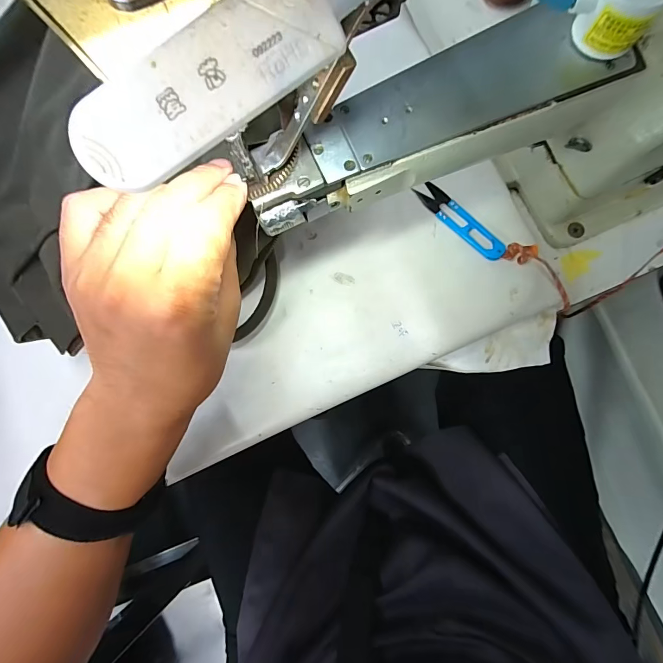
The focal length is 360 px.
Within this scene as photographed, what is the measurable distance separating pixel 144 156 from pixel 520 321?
0.337m

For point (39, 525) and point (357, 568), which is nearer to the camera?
point (39, 525)

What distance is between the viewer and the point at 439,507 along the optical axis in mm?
427

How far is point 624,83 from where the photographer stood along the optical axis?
0.212 m

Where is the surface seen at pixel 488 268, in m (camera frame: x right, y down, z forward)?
(0.142, -0.056, 0.328)

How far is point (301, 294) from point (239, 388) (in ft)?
0.339

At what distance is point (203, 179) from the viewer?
0.192m

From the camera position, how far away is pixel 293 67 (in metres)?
0.102

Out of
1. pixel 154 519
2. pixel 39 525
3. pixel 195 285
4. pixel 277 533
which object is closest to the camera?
pixel 195 285

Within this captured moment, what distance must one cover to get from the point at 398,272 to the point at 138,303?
0.242 meters

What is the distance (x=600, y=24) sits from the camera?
0.195 meters

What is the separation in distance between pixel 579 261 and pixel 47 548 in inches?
18.27

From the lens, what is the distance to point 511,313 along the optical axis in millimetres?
323

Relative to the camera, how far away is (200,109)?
99mm

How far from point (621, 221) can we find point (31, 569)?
51.8 cm

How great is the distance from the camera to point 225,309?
19.6 cm

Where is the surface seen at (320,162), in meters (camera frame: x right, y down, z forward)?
(-0.006, -0.096, 0.213)

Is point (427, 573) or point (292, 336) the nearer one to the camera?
point (292, 336)

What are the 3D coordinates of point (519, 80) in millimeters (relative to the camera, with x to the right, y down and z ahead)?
(108, -144, 214)

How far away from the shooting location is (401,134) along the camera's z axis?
8.41 inches

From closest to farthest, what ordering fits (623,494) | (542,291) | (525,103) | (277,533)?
(525,103)
(542,291)
(277,533)
(623,494)

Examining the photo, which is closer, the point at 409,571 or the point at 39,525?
the point at 39,525

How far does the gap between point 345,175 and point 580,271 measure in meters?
0.272
